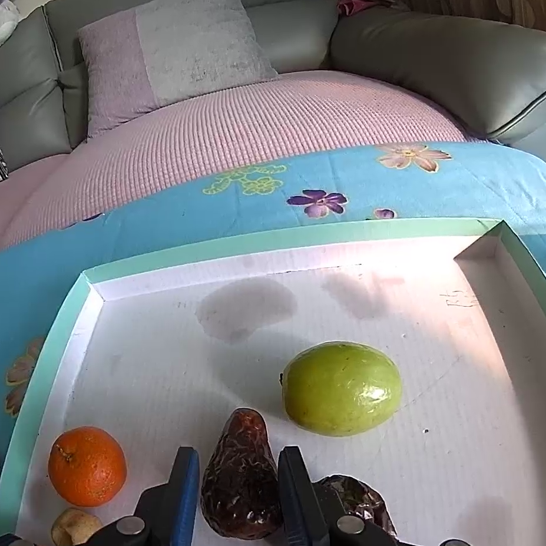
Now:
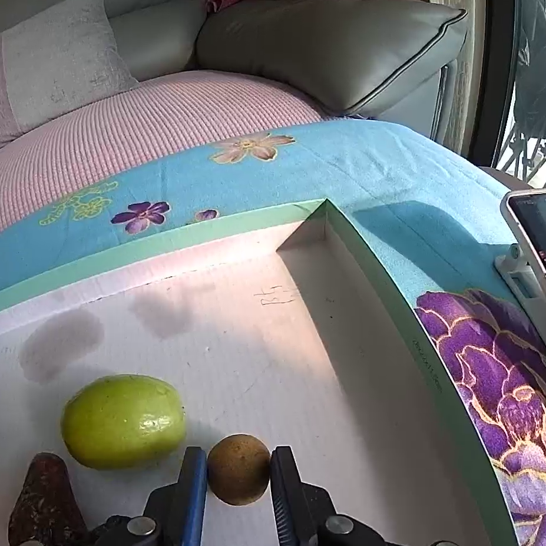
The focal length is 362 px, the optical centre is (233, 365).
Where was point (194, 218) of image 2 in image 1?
[374, 214]
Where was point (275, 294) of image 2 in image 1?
[458, 298]
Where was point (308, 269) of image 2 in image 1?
[482, 280]
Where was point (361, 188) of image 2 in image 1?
[516, 214]
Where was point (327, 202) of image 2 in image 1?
[503, 223]
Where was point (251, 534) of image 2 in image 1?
[439, 509]
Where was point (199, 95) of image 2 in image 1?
[348, 96]
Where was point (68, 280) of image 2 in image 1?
[261, 247]
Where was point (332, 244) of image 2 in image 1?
[501, 261]
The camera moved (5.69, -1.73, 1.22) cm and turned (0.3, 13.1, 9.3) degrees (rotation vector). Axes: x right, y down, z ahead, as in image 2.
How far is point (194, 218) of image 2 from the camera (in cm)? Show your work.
Match in image 1: (374, 214)
Lens distortion: too large to triangulate
Depth by eye ≈ 24.5 cm
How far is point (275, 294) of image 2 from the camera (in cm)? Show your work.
Match in image 1: (458, 298)
Lens distortion: too large to triangulate
Depth by eye ≈ 19.2 cm
